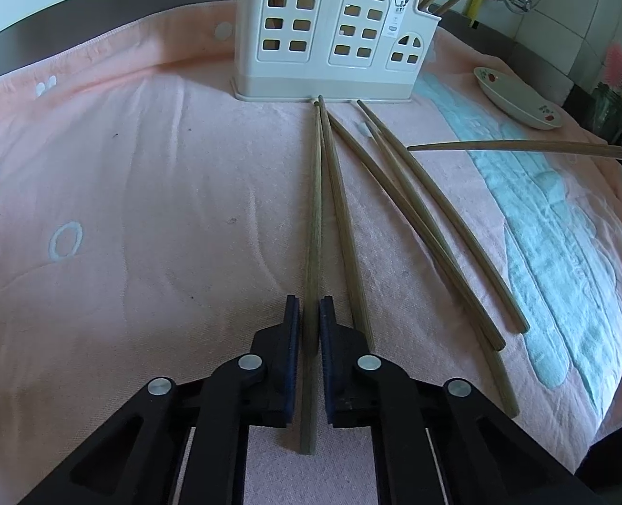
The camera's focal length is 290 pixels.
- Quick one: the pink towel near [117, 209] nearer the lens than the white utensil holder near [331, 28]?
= Yep.
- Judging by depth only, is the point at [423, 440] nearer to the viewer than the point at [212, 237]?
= Yep.
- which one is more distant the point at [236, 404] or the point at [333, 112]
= point at [333, 112]
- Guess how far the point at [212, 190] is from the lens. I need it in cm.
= 16.1
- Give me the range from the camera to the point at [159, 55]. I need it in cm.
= 22.9
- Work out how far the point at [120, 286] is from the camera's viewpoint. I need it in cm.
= 11.9
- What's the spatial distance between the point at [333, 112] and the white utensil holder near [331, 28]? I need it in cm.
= 7.6
